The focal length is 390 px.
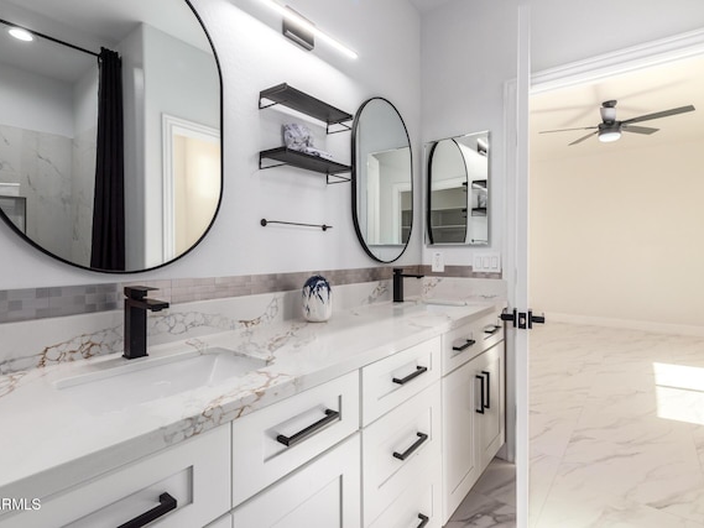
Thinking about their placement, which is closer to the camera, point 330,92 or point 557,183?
point 330,92

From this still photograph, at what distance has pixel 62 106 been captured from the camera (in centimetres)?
98

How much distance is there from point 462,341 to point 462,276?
29.1 inches

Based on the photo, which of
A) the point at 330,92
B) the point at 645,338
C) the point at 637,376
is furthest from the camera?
the point at 645,338

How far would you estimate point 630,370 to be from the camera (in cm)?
378

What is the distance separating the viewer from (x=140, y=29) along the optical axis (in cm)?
113

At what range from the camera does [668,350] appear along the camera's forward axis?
450 cm

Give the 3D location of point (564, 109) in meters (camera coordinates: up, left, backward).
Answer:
(1.62, -2.22, -4.06)

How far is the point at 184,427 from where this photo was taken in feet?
2.10

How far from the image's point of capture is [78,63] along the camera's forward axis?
1.01 metres

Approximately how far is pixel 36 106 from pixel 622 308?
6.88 metres

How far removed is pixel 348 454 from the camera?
1015mm

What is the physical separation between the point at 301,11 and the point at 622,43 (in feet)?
5.02

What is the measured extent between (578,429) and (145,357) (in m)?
2.67

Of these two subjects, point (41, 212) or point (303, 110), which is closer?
point (41, 212)

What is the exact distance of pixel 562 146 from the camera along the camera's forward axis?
5499 mm

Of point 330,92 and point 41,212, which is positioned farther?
point 330,92

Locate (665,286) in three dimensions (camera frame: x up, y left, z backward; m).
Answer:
(-0.31, -4.36, -5.43)

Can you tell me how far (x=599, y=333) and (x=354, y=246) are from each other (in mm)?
4957

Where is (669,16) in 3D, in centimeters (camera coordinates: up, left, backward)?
(111, -143, -175)

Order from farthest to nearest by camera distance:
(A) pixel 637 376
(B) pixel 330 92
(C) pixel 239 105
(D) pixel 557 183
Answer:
(D) pixel 557 183, (A) pixel 637 376, (B) pixel 330 92, (C) pixel 239 105

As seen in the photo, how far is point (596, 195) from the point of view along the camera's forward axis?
19.4 feet

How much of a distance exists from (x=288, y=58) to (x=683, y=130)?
5377 mm
